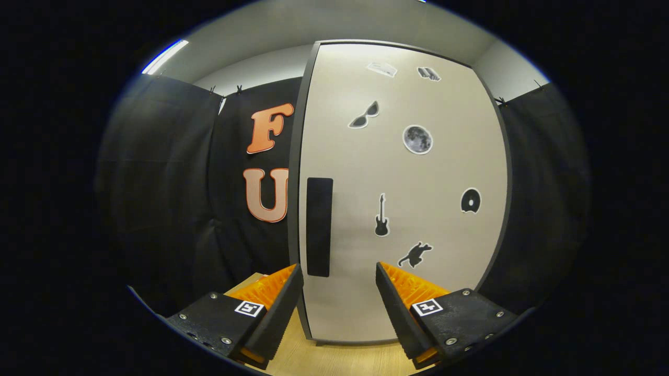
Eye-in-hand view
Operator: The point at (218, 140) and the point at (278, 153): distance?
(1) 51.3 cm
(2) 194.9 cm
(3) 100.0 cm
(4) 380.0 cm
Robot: 1
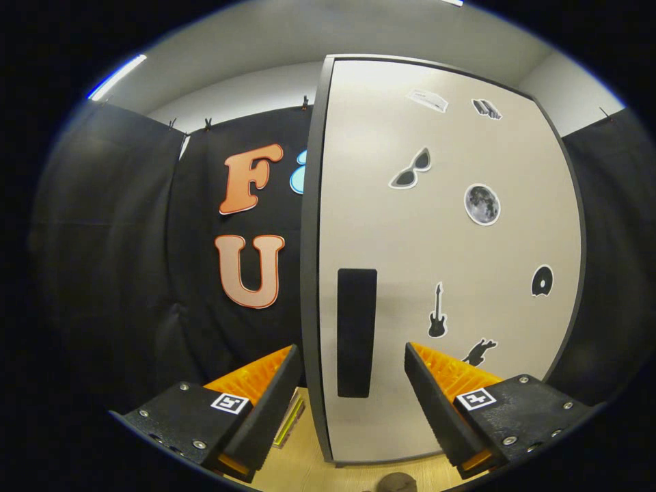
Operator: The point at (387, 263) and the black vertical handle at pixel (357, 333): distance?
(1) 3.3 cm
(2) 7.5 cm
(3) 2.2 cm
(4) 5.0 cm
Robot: 2
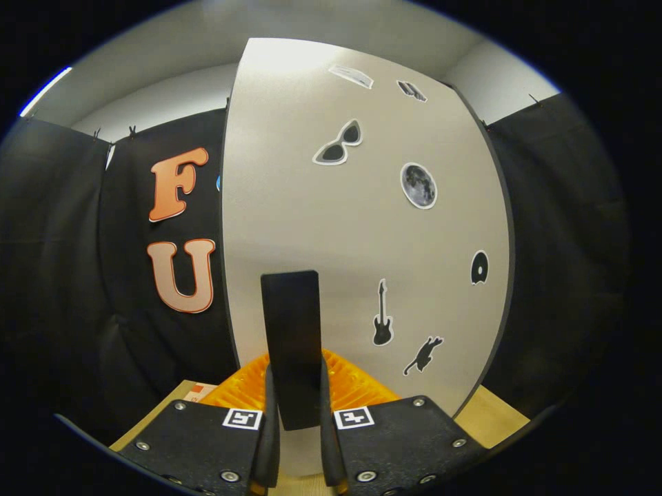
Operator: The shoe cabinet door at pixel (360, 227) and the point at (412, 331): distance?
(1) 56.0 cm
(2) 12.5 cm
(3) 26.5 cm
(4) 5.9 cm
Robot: 2
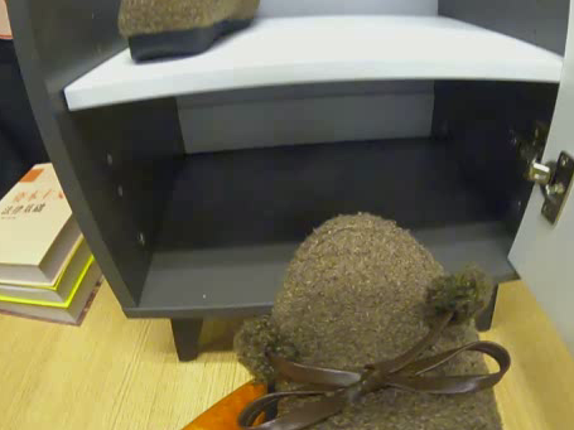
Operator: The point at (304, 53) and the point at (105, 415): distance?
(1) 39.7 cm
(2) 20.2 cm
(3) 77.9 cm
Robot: 1
